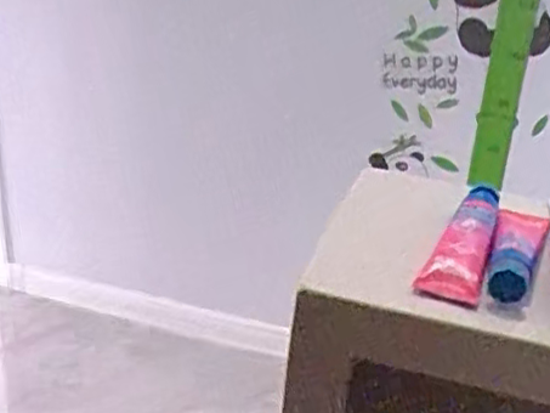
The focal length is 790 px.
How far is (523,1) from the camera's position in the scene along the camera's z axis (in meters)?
1.567

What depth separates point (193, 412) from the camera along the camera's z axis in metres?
1.863

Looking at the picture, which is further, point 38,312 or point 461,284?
point 38,312

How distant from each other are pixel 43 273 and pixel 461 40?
4.313 feet

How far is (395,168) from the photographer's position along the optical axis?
5.739ft

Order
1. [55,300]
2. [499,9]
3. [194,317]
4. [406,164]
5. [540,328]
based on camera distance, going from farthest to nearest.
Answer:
[55,300] → [194,317] → [406,164] → [499,9] → [540,328]

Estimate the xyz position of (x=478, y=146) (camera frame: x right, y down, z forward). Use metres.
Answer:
(0.449, -0.132, 1.716)

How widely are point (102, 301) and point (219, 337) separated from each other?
35.2 cm

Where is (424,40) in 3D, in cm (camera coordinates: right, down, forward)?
(32.4, -36.0, 169.7)

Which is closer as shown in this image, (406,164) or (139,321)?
(406,164)

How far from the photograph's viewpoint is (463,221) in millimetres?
493

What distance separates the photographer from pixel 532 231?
0.511 meters

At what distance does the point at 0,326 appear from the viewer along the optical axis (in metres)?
2.234

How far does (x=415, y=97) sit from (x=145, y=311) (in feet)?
2.942

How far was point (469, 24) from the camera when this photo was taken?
1628 millimetres

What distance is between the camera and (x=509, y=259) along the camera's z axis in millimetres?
458

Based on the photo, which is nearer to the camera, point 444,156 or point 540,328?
point 540,328

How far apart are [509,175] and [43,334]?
125.7 cm

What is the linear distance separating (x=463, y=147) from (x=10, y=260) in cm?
127.7

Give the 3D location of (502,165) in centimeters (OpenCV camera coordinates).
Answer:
(50.5, -9.0, 173.4)

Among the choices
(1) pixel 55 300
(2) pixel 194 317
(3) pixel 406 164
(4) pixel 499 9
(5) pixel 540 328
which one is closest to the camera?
(5) pixel 540 328

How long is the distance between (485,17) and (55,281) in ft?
4.474

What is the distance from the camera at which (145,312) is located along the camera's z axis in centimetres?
207.4
